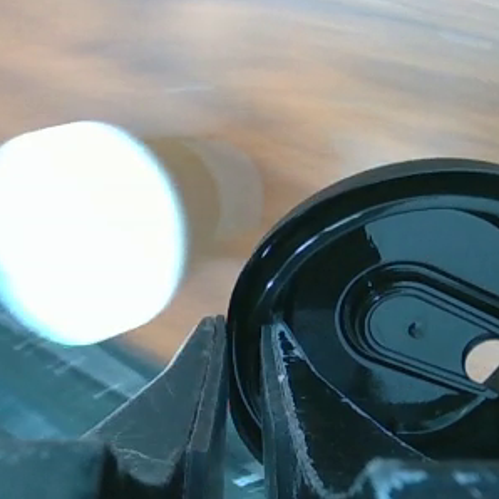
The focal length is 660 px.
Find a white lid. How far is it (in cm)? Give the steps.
Location: (79, 218)
Edges: (46, 129), (115, 335)
Apparent size = sqrt((115 - 46)**2 + (335 - 129)**2) = 217 px
True size ~ 9.0 cm
Depth = focal length * true size / apparent size = 660 * 9.0 / 217 = 27.4 cm
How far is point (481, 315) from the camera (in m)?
0.15
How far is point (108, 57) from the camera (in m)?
0.36
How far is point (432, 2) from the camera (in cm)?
27.5
